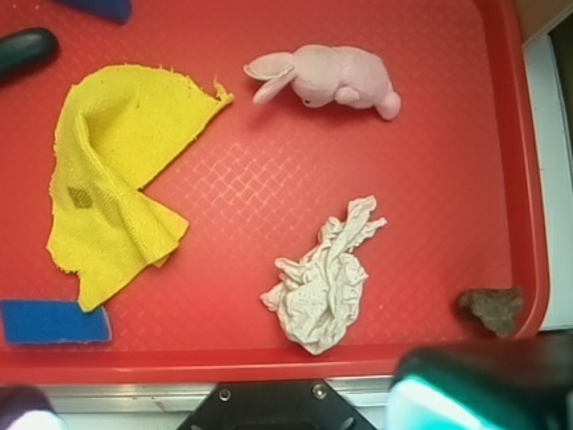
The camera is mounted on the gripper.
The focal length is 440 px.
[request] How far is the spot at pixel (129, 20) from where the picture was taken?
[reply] 31.1 cm
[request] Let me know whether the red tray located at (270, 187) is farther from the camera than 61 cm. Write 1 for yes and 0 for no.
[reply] 0
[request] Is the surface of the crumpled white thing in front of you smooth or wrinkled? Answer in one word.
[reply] Wrinkled
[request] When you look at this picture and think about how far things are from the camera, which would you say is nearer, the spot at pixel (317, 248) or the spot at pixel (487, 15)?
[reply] The spot at pixel (317, 248)
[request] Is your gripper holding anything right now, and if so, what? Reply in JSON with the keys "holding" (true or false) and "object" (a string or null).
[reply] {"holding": false, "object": null}
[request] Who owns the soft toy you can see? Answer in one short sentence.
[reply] I can't tell who owns the toy from a photo.
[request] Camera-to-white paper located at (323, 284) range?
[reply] 27.2 cm
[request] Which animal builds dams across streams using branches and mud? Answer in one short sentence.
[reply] Beavers build dams from branches and mud.
